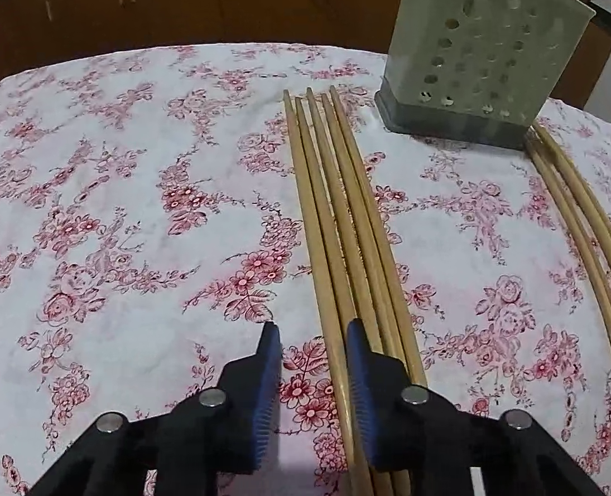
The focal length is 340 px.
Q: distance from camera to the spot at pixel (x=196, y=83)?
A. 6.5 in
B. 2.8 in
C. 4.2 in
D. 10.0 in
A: D
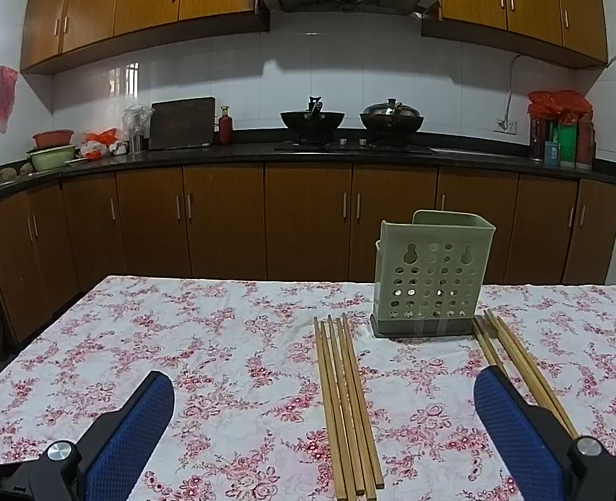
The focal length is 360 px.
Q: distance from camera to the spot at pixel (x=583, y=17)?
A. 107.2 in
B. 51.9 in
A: B
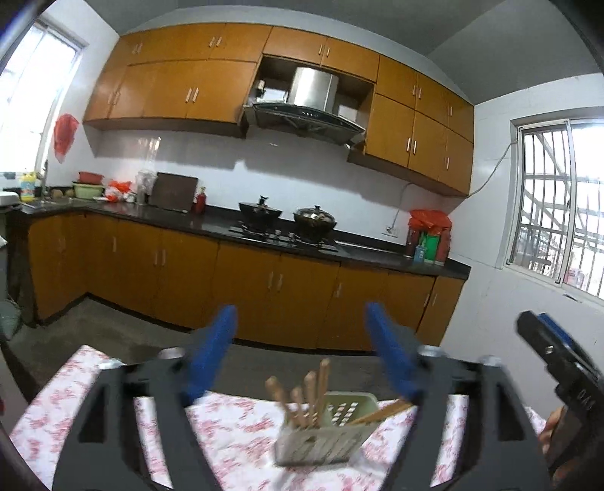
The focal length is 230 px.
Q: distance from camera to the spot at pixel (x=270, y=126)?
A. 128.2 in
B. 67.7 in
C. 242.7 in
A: B
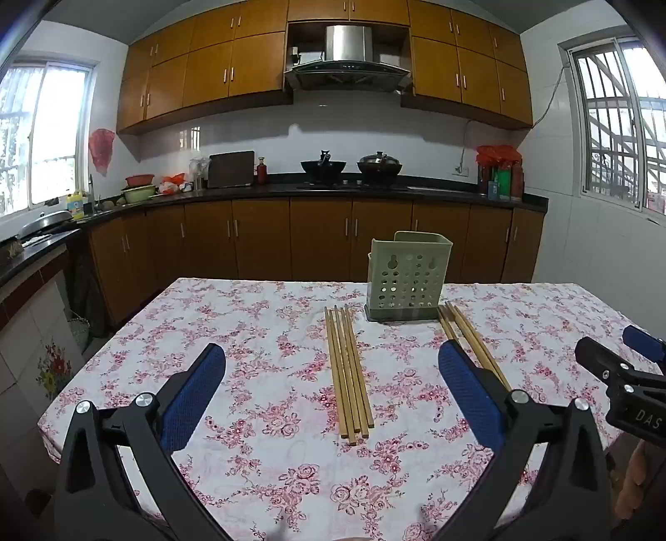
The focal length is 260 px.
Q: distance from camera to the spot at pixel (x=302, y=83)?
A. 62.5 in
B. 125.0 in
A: A
